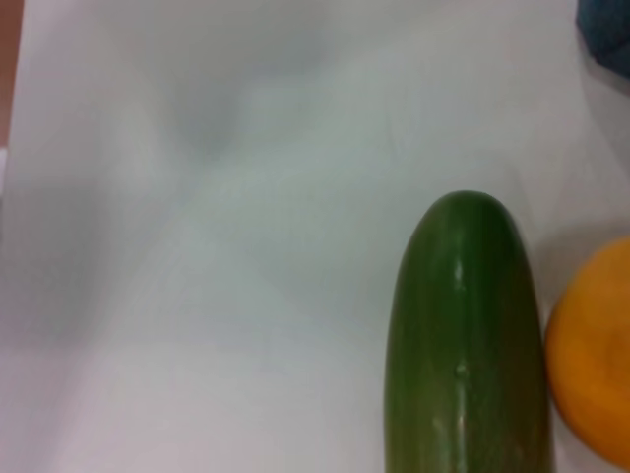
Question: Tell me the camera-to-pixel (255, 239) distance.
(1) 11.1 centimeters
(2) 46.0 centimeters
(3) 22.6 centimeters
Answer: (3)

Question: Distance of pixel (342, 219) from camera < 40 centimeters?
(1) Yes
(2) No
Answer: (1)

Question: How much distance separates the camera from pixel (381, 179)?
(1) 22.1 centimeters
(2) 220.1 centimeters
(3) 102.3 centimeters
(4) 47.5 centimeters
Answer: (1)

